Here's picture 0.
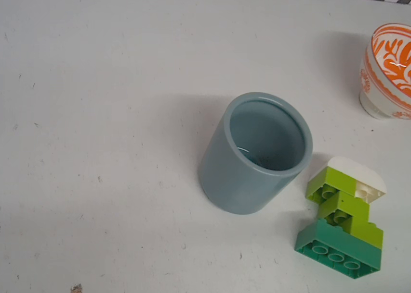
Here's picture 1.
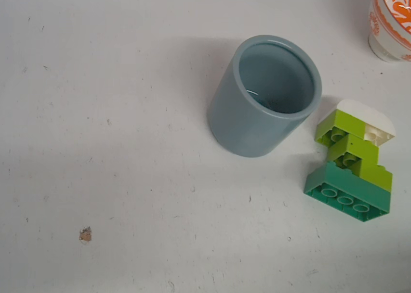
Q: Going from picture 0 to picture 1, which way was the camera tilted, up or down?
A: down
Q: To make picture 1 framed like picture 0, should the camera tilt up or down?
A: up
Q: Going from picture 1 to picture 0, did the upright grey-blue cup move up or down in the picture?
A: down
